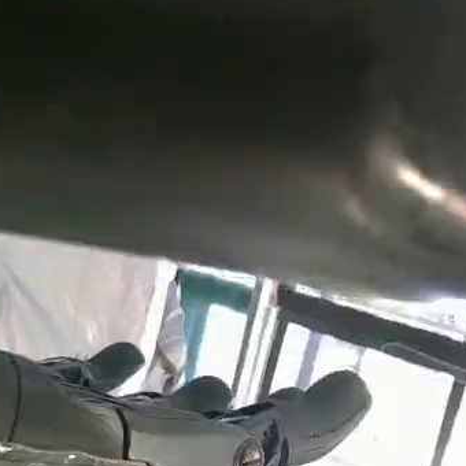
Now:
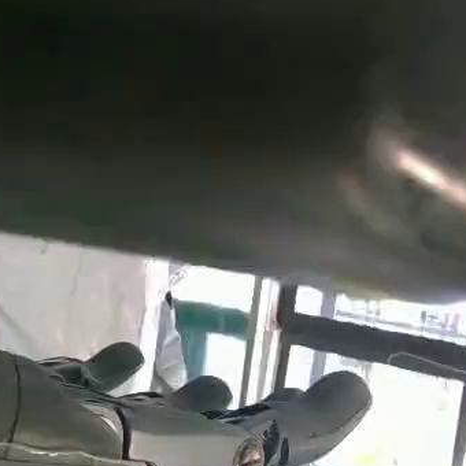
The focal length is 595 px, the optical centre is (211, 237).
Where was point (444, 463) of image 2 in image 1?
[427, 453]
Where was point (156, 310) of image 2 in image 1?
[164, 290]
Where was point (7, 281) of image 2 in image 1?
[24, 251]
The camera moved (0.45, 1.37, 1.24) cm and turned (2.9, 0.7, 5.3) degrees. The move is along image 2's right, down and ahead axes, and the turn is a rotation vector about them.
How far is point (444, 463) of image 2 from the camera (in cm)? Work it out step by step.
In image 1: (427, 453)
Lens distortion: small
Without the rotation = (427, 453) rotated by (-2.9, -0.7, -5.3) degrees = (444, 466)
Parallax in y = 466 - 463 = 3 px, too small to triangulate
Estimated depth ≈ 284.8 cm
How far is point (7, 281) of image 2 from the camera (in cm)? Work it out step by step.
In image 1: (24, 251)
Lens distortion: small
Without the rotation = (24, 251) rotated by (-2.9, -0.7, -5.3) degrees = (19, 299)
Parallax in y = 299 - 281 = 18 px
Pixels from centre = 299 - 237 = 62 px
Depth = (focal length * move down - pixels from centre * move ahead) / parallax = (595 * 1.37 - 62 * 1.24) / 18 = (815.15 - 76.88) / 18 = 738.27 / 18 = 41.0 cm
